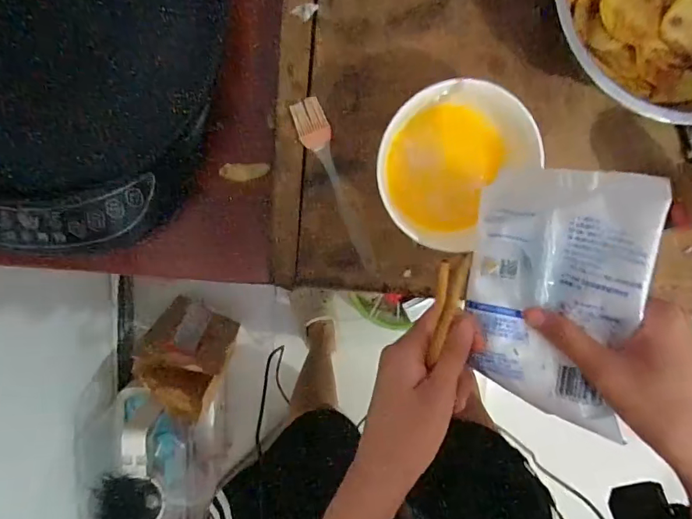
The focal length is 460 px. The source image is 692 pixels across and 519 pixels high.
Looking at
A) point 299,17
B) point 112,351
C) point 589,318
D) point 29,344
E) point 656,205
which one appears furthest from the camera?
point 112,351

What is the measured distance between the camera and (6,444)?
0.74m

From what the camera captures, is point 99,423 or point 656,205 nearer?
point 656,205

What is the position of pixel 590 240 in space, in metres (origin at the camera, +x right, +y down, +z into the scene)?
(0.141, -0.011, 0.268)

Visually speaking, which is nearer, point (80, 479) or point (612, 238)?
point (612, 238)

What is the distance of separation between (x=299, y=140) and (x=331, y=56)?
0.08 meters

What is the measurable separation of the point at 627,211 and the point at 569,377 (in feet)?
0.34

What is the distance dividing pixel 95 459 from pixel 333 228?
0.93 meters

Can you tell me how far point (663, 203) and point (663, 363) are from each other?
88 millimetres

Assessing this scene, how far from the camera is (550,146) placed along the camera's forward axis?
42.2 centimetres

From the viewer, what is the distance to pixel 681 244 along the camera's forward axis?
44.0 centimetres

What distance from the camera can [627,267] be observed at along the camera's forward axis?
0.843 ft

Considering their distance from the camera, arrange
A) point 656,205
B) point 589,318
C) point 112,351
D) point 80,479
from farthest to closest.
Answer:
1. point 112,351
2. point 80,479
3. point 589,318
4. point 656,205

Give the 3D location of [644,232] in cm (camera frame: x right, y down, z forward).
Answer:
(15.9, -1.4, 24.8)

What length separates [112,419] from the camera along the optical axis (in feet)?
3.54

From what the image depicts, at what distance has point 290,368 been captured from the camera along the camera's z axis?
1189 mm

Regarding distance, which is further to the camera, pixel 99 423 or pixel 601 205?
pixel 99 423

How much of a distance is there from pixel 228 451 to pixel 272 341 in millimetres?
302

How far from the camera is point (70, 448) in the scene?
0.92 m

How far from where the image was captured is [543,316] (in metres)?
0.29

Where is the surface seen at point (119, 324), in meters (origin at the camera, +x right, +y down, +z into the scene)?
(-0.550, 0.159, 1.130)

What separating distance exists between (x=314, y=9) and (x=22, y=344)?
0.71m

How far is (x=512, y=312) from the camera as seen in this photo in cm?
30.3
